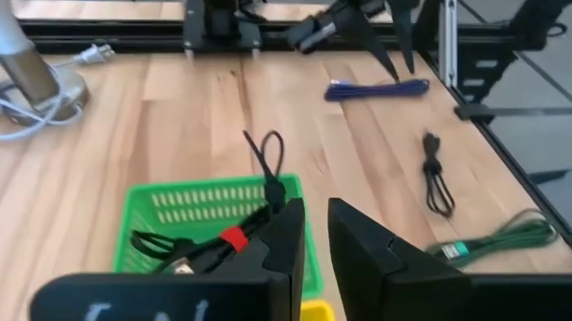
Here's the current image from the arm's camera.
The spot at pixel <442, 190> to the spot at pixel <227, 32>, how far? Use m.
0.392 m
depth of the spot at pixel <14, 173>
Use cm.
33.4 cm
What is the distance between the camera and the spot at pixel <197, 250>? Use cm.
25.0 cm
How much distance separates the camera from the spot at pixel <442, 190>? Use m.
0.370 m
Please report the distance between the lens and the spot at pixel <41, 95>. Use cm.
38.4 cm
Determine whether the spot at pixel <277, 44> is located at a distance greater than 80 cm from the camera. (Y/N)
N
